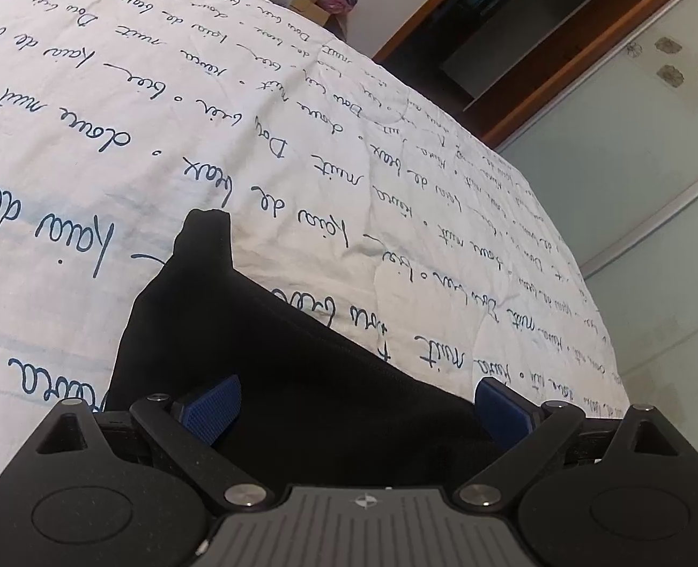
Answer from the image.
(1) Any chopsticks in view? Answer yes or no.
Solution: No
